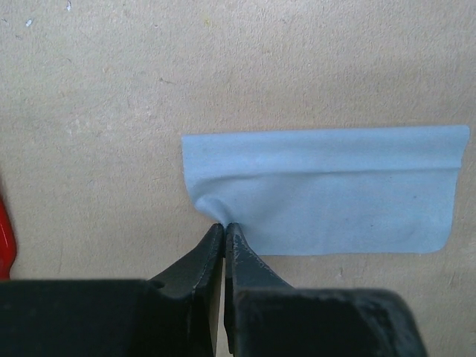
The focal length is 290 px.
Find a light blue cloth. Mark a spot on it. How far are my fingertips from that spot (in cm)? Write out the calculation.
Where the fingertips would meet: pixel (225, 229), depth: about 14.8 cm
Light blue cloth: pixel (306, 193), depth: about 14.8 cm
Forward = object depth - fingertip depth = 14.8 - 14.8 = 0.0 cm
Right of the fingertips: about 4.1 cm
Down from the fingertips: about -1.9 cm
Distance = sqrt(forward^2 + right^2 + down^2) = sqrt(0.0^2 + 4.1^2 + (-1.9)^2) = 4.5 cm
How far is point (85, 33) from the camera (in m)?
0.132
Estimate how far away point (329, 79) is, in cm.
13.8
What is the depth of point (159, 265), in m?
0.157
